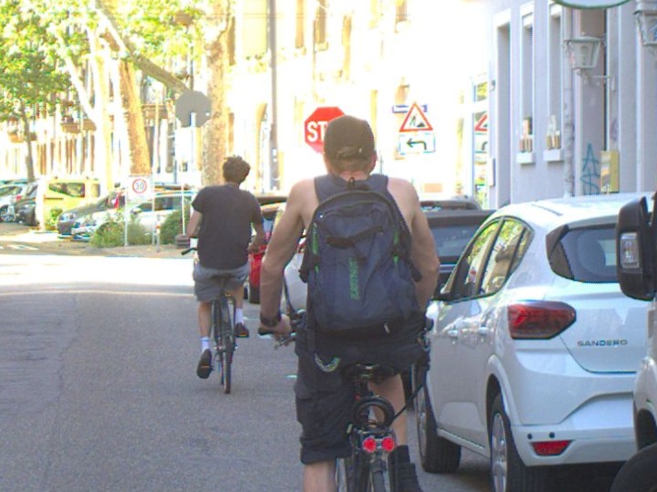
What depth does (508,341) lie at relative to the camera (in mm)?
15229

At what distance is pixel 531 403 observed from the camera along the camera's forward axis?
48.0 ft

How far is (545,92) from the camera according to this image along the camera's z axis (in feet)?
143

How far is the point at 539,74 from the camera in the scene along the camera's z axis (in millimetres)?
46050

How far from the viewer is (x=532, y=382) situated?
14609 millimetres
